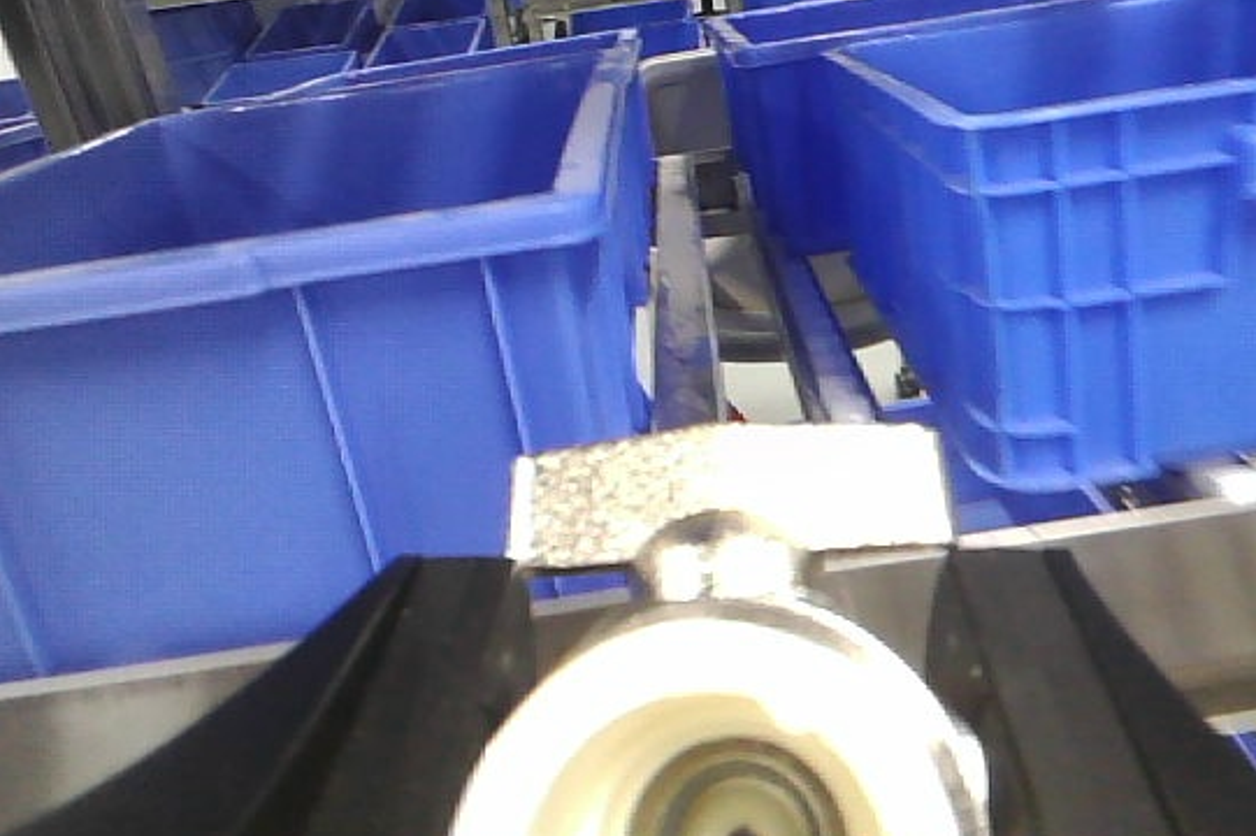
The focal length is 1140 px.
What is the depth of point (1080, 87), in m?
0.892
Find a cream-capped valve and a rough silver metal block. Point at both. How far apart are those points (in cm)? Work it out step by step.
Cream-capped valve: pixel (727, 823), depth ≈ 9.1 cm
Rough silver metal block: pixel (727, 491), depth ≈ 10.5 cm
Difference across the image ≈ 2.4 cm
Depth difference = 10.5 - 9.1 = 1.4 cm
Total distance = √(difference across the image² + depth difference²) = √(2.4² + 1.4²) = 2.8 cm
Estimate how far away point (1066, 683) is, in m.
0.088
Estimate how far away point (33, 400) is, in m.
0.399
